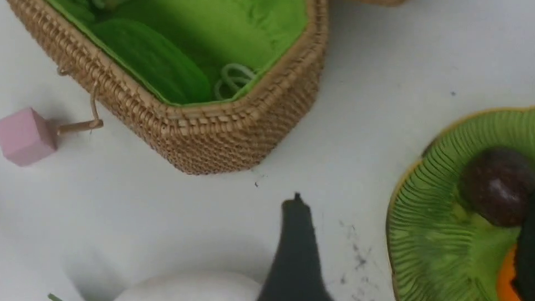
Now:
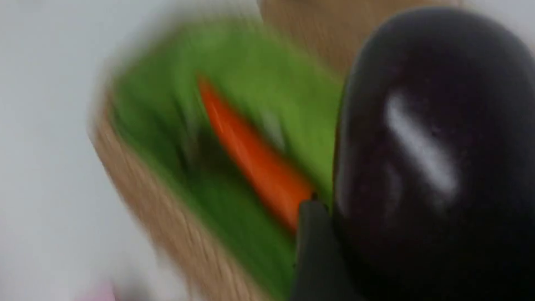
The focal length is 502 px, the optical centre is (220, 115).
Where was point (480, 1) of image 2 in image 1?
out of view
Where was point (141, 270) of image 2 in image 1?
[57, 102]
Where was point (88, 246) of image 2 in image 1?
[6, 86]
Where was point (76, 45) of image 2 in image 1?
out of view
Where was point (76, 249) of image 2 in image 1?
out of view
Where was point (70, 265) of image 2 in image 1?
out of view
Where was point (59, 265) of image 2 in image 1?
out of view
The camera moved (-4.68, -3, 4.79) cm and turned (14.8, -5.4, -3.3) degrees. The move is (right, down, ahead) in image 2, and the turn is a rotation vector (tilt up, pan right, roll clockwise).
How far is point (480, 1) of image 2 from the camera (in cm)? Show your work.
In image 1: out of view, so can't triangulate
Depth ≈ 58.1 cm
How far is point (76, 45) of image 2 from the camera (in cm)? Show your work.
In image 1: out of view, so can't triangulate
Depth ≈ 65.7 cm
